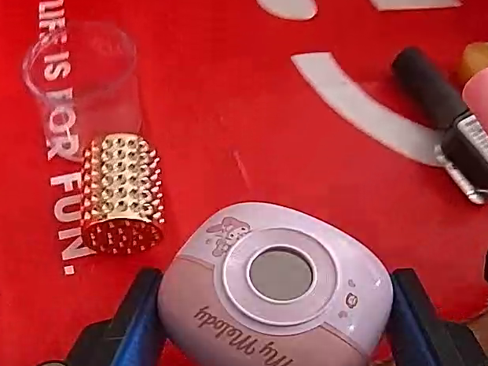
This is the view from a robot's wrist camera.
(1) How much does the studded gold cylinder measure along its longest side? [mm]
Solution: around 37 mm
(2) the studded gold cylinder how wide
[mm]
Solution: around 24 mm
(3) The studded gold cylinder is how far from the camera? [mm]
Solution: around 133 mm
